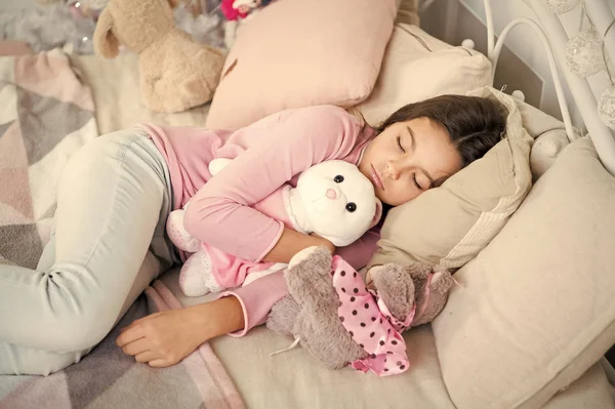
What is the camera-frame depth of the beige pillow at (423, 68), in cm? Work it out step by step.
Opposite edges: (376, 82), (491, 82)
True size across the view ≈ 28.3 cm
Size in the image = 491 − 376 = 115 px
Focal length ≈ 540 px
Depth = focal length × true size ÷ size in the image = 540 × 28.3 ÷ 115 = 132.9 cm
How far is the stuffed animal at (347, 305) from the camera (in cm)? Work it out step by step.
Opposite edges: (283, 273), (446, 301)
True size across the view ≈ 29.1 cm
Size in the image = √((446 − 283)² + (301 − 273)²) = 165 px
Depth = focal length × true size ÷ size in the image = 540 × 29.1 ÷ 165 = 95.2 cm
